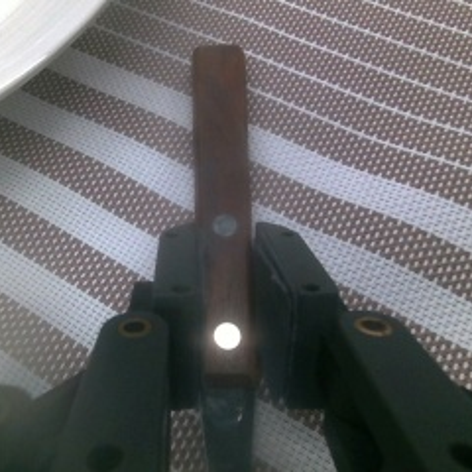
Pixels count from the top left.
Question: The dark wooden handle at (x=219, y=71) — depth (cm)?
Answer: Approx. 11.3 cm.

Question: To pick up the dark wooden handle at (x=219, y=71), how wide is it across (cm)?
Answer: Approx. 1.2 cm.

